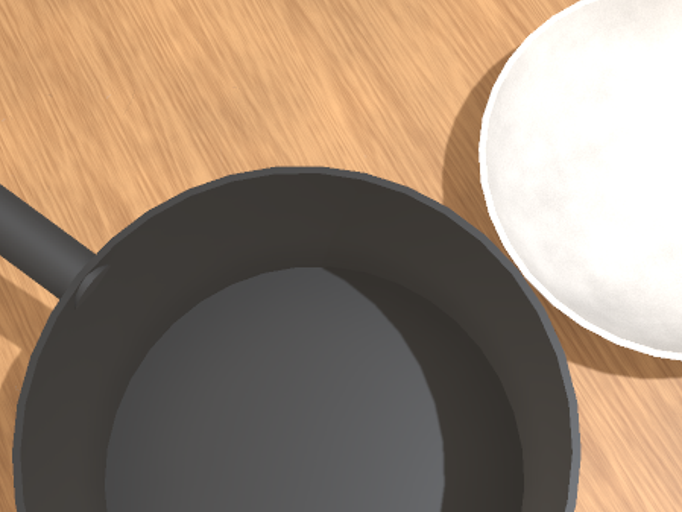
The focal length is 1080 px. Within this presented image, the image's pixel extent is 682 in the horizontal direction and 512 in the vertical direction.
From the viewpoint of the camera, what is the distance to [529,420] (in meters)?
0.459

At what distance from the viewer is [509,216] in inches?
19.45

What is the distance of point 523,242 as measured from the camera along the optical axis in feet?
1.613

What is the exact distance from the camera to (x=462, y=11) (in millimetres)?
561

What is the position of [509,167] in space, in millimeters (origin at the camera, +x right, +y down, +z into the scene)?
(79, -42, 508)

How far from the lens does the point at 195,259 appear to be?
466mm

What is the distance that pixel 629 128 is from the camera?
0.533 meters

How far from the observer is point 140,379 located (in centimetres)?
50.3

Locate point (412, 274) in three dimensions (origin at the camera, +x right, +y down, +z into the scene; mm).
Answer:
(32, 8, 489)

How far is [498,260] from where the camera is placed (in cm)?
39.9

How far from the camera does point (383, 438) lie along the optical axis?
0.491m
